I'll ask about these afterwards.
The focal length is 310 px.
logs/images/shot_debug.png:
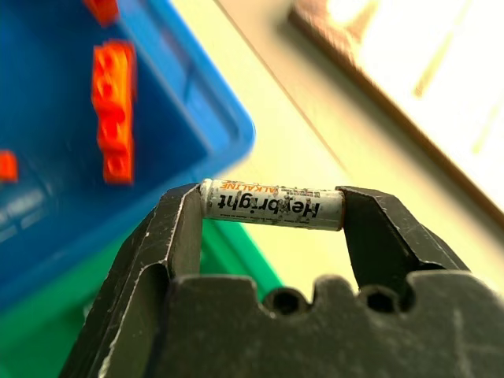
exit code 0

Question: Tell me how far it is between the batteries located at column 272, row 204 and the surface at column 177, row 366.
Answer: 64 millimeters.

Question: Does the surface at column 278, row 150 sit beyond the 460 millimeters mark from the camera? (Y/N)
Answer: N.

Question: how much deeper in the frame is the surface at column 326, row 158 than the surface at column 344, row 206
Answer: 137 millimeters.

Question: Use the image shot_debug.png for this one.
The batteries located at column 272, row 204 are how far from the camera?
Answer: 102 millimeters.

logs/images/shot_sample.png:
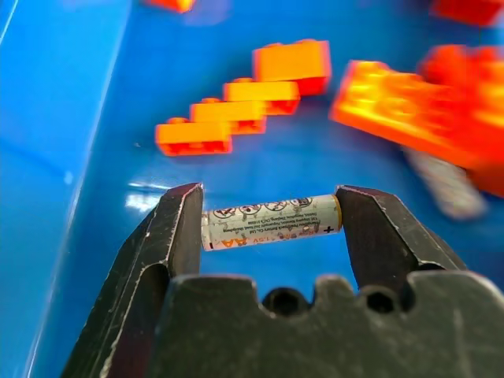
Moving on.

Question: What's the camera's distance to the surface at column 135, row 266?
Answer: 64 millimeters.

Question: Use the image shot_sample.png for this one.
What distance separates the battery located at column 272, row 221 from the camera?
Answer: 106 millimeters.

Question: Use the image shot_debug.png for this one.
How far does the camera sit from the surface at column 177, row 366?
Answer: 45 millimeters.

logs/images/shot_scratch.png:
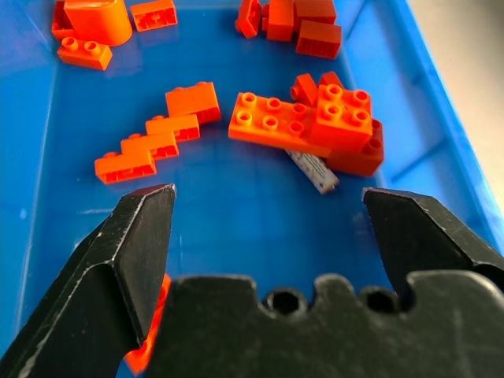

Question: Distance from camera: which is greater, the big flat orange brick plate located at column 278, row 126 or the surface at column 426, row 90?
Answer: The big flat orange brick plate located at column 278, row 126.

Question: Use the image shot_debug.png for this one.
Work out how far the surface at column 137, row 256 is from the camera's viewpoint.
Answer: 63 millimeters.

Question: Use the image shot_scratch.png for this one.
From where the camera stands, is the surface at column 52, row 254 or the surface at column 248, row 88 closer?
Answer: The surface at column 52, row 254.

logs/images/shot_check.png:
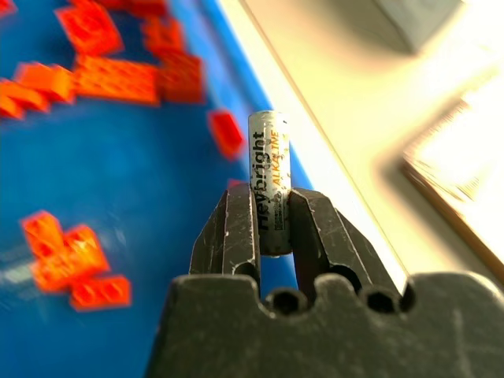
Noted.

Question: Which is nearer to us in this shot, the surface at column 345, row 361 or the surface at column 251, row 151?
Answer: The surface at column 345, row 361.

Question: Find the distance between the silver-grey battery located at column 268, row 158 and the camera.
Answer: 107 millimeters.

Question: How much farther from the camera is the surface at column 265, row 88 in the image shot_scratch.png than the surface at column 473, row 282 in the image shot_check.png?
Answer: 152 millimeters.

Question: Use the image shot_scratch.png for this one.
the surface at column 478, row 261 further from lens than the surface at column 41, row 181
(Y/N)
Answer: N.

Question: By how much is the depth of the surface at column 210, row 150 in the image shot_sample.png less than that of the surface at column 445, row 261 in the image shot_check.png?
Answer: 74 millimeters.

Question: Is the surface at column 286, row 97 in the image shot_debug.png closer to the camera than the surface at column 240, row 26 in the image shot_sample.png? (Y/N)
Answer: N.

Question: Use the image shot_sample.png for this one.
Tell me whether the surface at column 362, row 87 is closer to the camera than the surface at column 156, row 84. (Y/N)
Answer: Y.

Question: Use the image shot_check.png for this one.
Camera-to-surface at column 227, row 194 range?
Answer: 98 millimeters.

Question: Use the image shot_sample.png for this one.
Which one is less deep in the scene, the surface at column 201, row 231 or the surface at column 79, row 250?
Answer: The surface at column 201, row 231.

